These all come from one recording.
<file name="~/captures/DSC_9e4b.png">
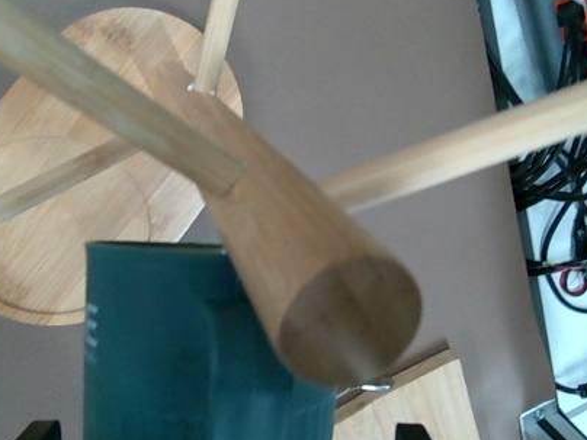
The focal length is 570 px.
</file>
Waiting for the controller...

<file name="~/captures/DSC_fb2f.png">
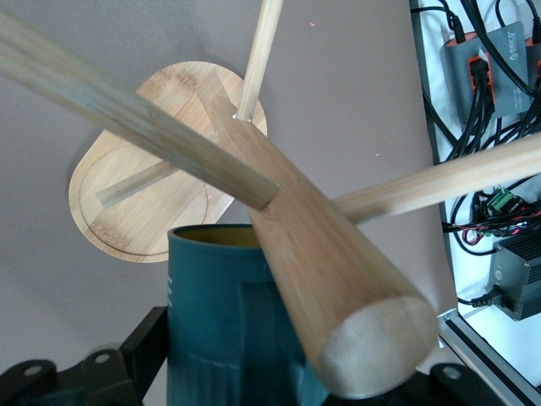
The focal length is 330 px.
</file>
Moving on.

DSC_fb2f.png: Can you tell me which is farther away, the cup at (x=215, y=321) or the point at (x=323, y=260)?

The cup at (x=215, y=321)

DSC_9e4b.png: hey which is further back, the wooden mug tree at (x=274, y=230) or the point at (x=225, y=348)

The point at (x=225, y=348)

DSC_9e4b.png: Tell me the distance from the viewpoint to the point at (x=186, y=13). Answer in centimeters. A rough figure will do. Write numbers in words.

Thirty-three centimetres

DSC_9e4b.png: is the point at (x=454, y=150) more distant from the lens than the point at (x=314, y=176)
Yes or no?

No

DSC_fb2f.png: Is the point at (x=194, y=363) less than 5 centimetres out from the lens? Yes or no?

No

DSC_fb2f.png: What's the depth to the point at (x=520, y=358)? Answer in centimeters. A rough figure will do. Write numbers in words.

Sixty-seven centimetres

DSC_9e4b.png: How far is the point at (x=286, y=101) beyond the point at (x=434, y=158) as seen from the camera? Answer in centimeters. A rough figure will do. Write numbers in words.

Twenty-six centimetres

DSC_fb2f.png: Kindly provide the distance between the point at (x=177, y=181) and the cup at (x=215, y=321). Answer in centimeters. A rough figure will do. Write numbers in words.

Twenty-four centimetres

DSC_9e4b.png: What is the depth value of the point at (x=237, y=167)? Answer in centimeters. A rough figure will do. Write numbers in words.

Twelve centimetres

